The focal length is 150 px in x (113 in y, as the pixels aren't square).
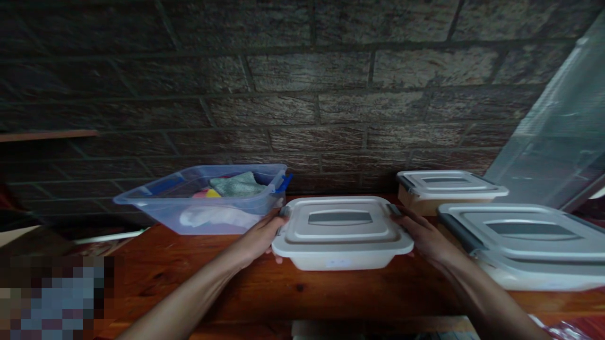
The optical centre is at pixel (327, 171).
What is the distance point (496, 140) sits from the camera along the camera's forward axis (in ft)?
1.591

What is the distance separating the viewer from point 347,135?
47.2 cm

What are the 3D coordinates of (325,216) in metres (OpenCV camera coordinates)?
(-0.005, 0.121, 0.303)

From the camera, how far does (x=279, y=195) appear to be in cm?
51.6

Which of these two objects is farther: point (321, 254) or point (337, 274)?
point (337, 274)

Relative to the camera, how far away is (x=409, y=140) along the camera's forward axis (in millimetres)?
483

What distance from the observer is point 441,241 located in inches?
8.91

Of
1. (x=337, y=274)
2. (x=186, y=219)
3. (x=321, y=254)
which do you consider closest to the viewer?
(x=321, y=254)

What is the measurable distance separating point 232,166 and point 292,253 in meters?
0.424

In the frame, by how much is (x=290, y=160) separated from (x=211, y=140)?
0.261 meters

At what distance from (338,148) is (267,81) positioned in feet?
0.995

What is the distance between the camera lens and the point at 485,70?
36.6 centimetres

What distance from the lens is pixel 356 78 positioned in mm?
384

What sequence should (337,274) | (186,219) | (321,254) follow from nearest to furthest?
(321,254)
(337,274)
(186,219)

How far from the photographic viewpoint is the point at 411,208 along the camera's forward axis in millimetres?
457

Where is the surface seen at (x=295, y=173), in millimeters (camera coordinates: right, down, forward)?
(-119, 14, 558)

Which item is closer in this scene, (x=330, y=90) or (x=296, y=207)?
(x=296, y=207)

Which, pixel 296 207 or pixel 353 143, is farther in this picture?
pixel 353 143

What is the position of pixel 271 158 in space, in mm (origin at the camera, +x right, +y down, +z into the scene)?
(-196, -57, 518)

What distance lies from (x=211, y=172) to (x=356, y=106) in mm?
547

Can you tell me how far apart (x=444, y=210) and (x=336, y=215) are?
0.751 ft

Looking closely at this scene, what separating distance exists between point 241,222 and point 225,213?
5.7cm

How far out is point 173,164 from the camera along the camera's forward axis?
0.539 m
